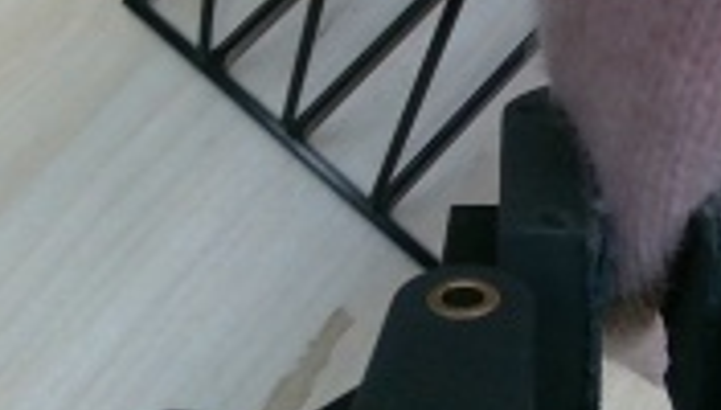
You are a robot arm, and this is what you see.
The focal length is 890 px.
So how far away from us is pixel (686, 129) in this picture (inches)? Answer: That's 3.0 in.
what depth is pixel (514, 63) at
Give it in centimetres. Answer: The camera is 24.9 cm from pixel (514, 63).
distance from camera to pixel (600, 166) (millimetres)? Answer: It's about 87 mm away.
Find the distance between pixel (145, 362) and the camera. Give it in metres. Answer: 0.247 m from the camera.
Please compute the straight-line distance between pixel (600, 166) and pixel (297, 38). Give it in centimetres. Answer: I'd say 18.6 cm.
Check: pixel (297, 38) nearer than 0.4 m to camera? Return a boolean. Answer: True
